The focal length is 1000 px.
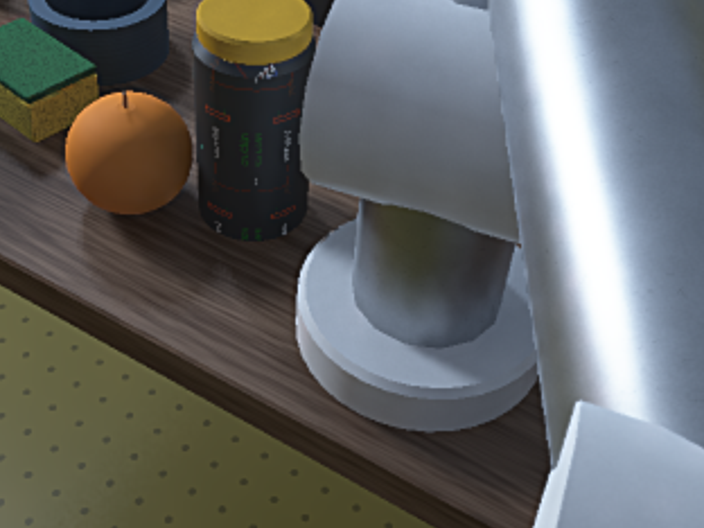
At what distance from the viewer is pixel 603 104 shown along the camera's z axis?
311 mm

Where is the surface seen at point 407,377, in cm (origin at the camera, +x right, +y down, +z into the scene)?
(2.8, 5.7, 51.1)

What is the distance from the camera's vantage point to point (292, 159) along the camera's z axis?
580mm

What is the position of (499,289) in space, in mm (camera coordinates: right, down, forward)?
(76, 13, 519)

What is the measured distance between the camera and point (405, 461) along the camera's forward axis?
20.40 inches

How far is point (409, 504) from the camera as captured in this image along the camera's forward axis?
0.524 meters

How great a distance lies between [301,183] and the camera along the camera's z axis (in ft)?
1.979

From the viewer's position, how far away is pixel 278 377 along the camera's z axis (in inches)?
21.64

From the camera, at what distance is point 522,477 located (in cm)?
51.6

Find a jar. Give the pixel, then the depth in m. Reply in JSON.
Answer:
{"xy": [251, 109], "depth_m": 0.542}

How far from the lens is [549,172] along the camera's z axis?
314 millimetres
